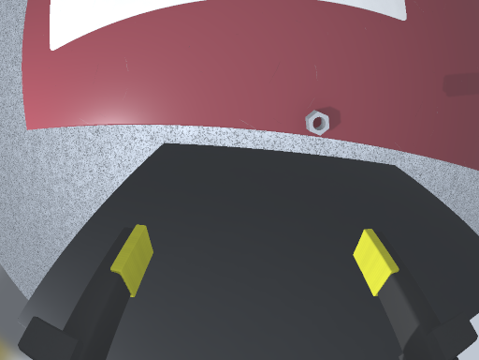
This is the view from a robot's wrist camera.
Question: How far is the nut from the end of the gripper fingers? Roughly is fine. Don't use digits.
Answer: Twenty centimetres

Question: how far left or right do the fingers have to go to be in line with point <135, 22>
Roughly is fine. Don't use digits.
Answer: Left fourteen centimetres

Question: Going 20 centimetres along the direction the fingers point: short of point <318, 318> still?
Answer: No

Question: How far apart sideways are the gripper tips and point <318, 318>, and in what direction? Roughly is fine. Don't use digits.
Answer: Right thirteen centimetres

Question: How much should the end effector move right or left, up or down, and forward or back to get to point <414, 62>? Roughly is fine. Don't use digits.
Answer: Right twenty-four centimetres / up thirteen centimetres / forward eighteen centimetres

